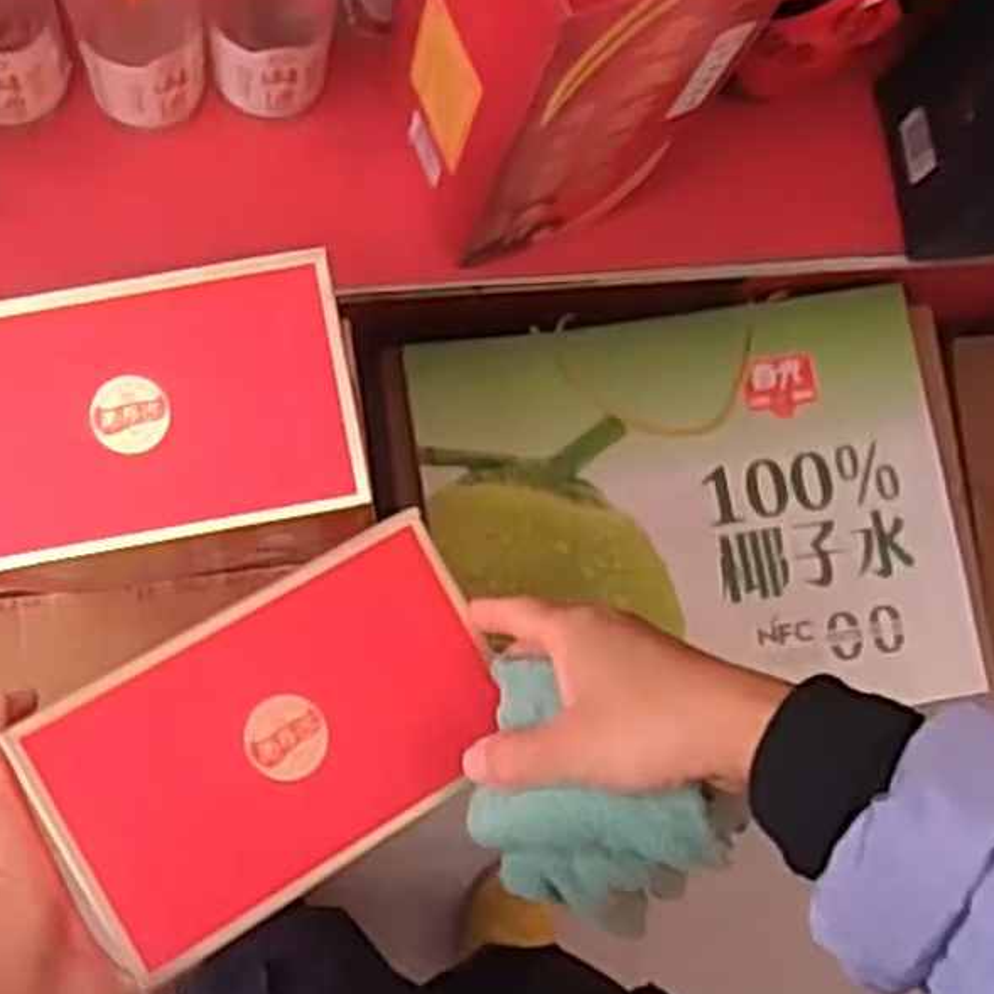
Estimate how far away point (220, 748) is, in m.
0.470
